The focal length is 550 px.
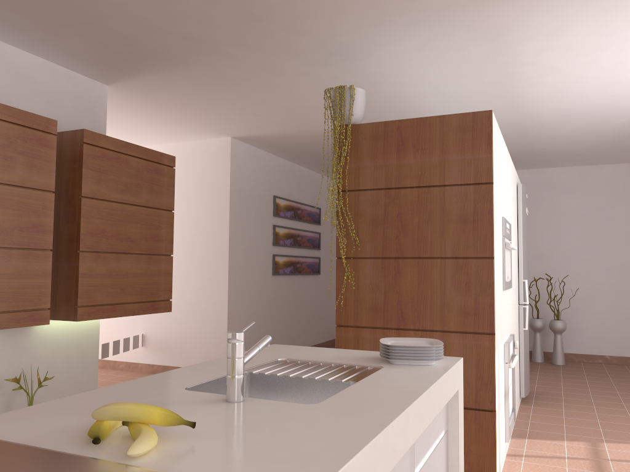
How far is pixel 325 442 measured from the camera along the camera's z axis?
1044 millimetres

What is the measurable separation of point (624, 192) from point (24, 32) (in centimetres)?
668

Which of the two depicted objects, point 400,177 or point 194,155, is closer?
point 400,177

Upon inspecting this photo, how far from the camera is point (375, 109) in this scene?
463 centimetres

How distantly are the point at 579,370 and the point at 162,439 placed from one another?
6.32 meters

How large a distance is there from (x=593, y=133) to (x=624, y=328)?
109 inches

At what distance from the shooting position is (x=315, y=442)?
3.42 feet

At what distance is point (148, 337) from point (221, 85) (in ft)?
10.2

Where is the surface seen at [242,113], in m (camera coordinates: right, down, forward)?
(-0.63, -1.08, 4.79)

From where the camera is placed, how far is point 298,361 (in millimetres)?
1986

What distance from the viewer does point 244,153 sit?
232 inches

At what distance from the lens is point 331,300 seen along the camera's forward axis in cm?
812

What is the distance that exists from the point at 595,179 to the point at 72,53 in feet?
20.3

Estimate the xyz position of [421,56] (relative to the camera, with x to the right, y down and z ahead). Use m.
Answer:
(0.68, -1.15, 3.49)

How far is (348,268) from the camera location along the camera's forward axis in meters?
3.22

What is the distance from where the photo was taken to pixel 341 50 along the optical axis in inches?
134

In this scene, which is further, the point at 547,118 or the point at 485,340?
the point at 547,118

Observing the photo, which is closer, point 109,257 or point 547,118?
point 109,257

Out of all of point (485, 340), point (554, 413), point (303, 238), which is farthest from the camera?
point (303, 238)

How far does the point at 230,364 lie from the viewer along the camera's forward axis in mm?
1356

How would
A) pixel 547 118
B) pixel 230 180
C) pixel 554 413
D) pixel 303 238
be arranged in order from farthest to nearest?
1. pixel 303 238
2. pixel 230 180
3. pixel 547 118
4. pixel 554 413

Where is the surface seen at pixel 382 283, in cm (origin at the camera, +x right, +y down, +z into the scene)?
(39, 27, 313)

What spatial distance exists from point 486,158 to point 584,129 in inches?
114
